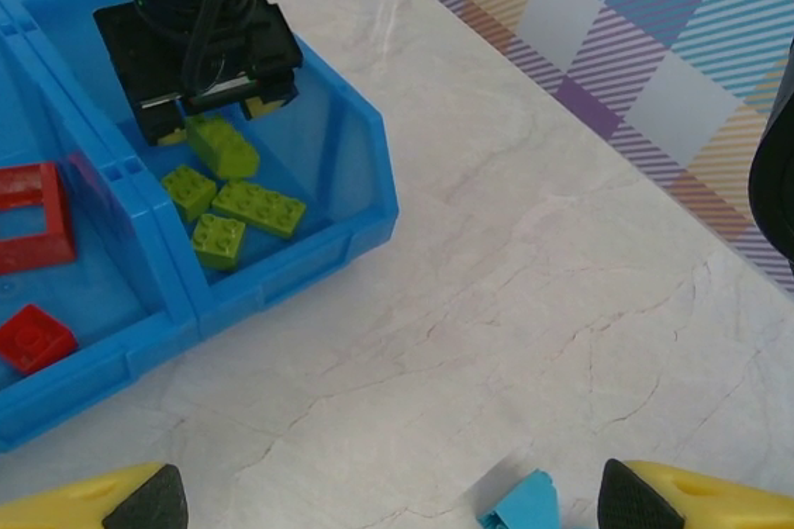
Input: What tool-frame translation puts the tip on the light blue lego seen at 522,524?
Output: 7.4 cm right, 18.0 cm down and 14.6 cm forward
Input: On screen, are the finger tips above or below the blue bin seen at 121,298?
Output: below
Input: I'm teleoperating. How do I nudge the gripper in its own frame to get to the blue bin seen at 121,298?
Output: 17.5 cm left, 9.6 cm down and 25.3 cm forward
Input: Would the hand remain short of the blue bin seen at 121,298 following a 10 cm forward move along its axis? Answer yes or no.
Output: yes
